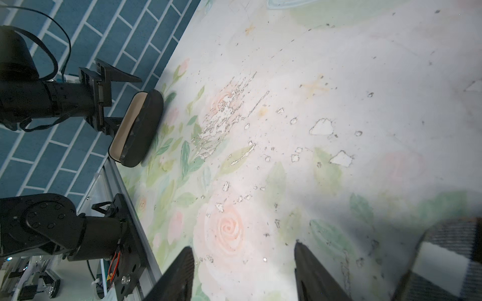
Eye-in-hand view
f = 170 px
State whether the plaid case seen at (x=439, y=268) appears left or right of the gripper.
Right
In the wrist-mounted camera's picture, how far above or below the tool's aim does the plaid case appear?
0.013 metres down
